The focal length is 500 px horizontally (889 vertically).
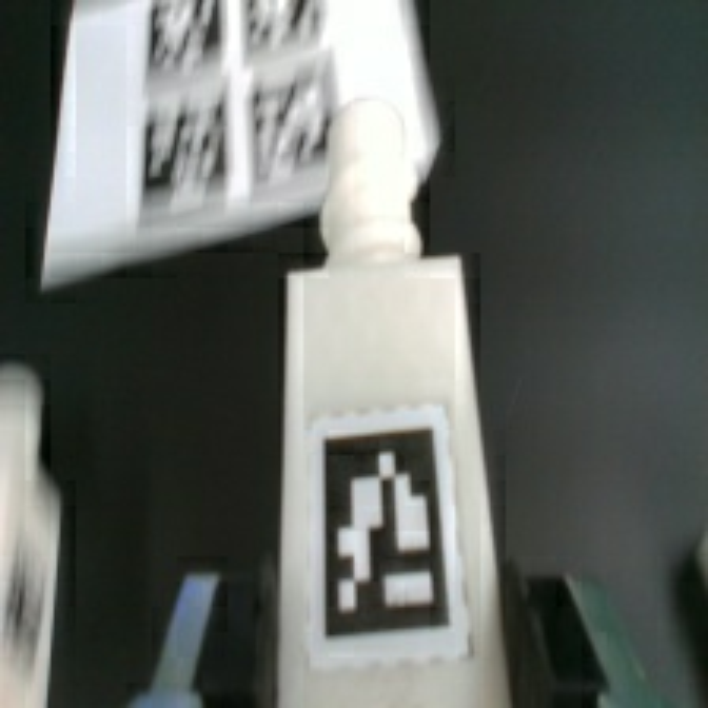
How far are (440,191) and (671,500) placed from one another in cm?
12.6

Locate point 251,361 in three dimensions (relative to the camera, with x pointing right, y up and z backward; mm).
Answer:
(-50, -4, -232)

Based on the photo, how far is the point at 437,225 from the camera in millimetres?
247

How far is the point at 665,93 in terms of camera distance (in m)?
0.259

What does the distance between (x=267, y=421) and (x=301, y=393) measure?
13.9 cm

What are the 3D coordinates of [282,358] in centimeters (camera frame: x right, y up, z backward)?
(-3.5, -0.3, -23.1)

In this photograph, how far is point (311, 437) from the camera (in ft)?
0.278

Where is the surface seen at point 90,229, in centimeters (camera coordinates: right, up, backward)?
(-13.9, 3.5, -25.9)

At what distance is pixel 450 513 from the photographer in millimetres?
80

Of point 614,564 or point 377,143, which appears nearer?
point 377,143

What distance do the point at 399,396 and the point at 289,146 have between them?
0.197 m

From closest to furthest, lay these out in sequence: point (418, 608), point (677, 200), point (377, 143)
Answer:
point (418, 608) → point (377, 143) → point (677, 200)

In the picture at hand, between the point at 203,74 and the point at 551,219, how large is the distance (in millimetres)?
193

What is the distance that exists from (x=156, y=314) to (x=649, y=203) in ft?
0.786

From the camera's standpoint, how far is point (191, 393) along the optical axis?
9.02 inches

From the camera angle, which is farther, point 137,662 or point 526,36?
point 526,36

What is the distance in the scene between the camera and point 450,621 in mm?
76

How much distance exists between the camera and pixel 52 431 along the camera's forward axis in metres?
0.228

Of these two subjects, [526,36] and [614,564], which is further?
[526,36]

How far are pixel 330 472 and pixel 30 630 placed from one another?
6.52 inches

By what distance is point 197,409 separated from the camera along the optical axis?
0.227 metres

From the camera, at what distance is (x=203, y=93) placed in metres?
0.280

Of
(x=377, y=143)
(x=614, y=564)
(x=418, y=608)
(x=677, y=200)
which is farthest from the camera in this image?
(x=677, y=200)
